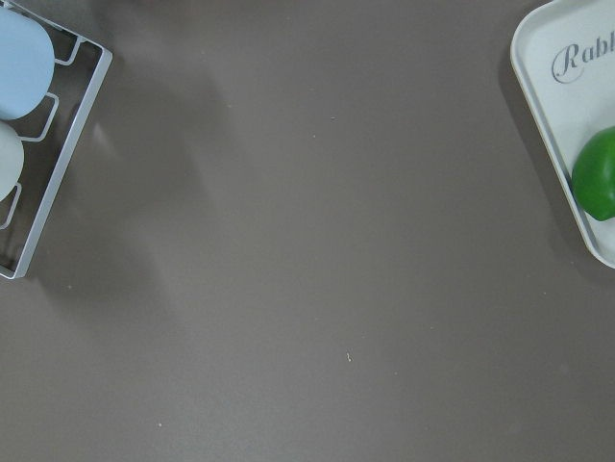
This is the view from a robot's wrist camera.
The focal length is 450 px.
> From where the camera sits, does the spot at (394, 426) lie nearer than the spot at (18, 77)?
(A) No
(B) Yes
(A)
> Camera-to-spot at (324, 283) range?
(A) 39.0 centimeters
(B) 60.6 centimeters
(A)
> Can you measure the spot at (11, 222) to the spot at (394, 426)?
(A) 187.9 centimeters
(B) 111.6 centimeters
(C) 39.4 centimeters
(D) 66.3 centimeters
(C)
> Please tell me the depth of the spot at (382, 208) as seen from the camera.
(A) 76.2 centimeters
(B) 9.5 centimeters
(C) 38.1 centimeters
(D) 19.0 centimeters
(C)
